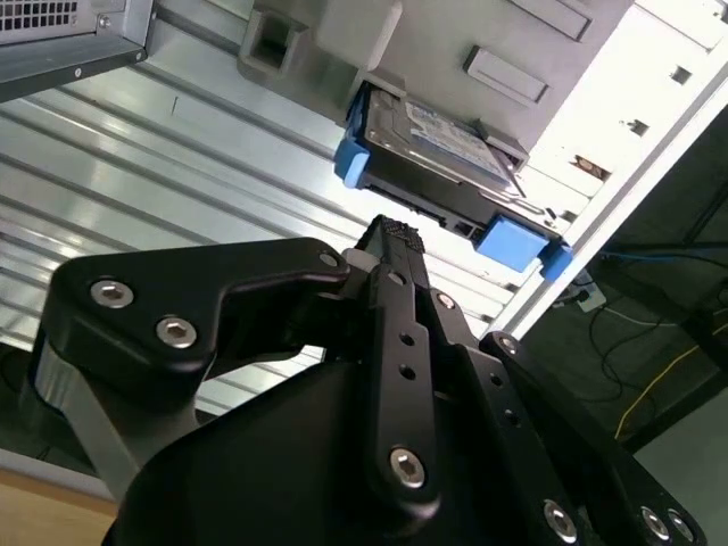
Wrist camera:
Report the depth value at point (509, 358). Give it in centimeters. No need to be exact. 11
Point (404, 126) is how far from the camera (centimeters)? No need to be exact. 23
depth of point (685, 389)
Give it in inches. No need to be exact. 61
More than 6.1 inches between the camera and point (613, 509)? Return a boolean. false
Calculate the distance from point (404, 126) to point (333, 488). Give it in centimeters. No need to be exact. 20
